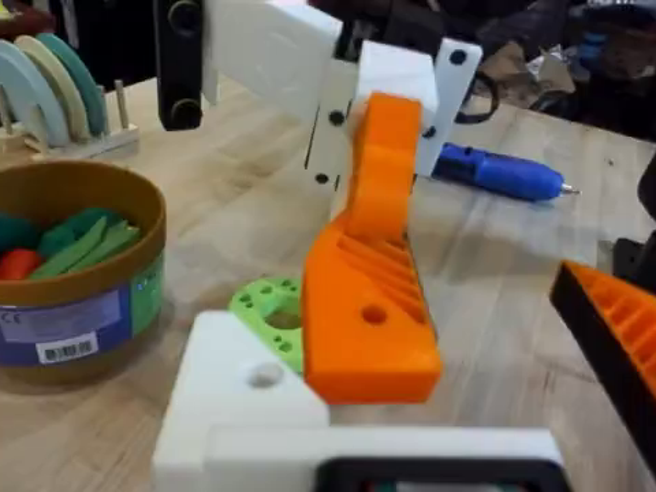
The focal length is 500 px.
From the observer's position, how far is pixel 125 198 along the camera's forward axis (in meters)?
0.37

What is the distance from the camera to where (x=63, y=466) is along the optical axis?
28.0 centimetres

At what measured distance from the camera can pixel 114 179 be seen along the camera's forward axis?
0.37 m

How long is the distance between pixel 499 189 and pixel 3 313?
0.53 m

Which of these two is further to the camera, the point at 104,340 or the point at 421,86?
the point at 104,340

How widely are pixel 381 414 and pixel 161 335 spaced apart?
17.0cm

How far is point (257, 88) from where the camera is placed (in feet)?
0.97

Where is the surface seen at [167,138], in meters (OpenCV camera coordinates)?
(-0.204, -0.136, 0.633)

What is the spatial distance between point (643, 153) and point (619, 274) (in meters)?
0.41

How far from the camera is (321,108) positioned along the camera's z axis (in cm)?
25.1

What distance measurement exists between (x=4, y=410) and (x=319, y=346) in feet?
0.89

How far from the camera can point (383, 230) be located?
17.4 centimetres

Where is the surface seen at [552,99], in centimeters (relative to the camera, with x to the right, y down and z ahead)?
(74.3, -48.5, 165.1)

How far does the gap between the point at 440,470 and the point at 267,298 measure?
0.32m

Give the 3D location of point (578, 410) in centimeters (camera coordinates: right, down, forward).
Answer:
(18.2, 12.0, 36.0)

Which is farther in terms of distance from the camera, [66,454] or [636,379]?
[66,454]

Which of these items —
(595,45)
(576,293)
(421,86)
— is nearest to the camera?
(576,293)

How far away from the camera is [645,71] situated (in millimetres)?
1430

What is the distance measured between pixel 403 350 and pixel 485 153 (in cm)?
53.4

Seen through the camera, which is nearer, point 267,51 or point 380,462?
point 380,462

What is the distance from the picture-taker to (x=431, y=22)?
0.23 meters

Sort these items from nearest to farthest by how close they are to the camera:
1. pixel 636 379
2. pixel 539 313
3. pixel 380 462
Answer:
pixel 380 462 < pixel 636 379 < pixel 539 313

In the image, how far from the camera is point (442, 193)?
0.61 meters
